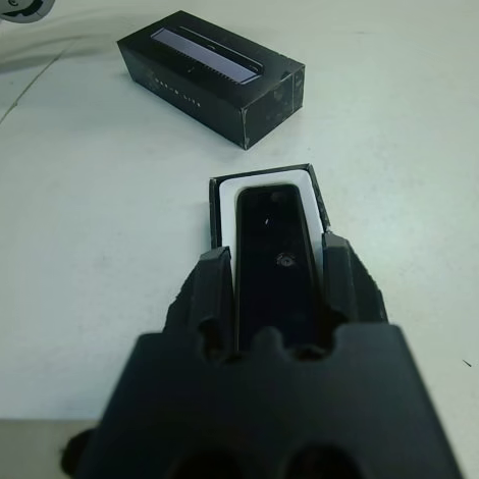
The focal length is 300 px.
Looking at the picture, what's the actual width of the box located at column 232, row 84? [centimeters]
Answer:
5.4 cm
